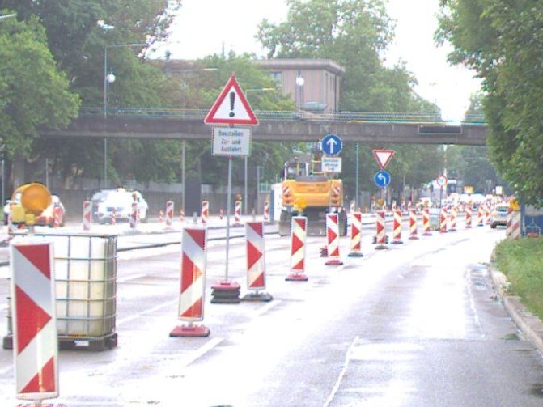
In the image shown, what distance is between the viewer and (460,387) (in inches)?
850

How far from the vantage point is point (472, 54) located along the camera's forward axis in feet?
219

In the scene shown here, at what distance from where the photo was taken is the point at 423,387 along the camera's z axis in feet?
70.9

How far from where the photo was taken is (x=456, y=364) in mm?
24753

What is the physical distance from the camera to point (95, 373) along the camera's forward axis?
23.1 m

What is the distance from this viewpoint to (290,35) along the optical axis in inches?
1683
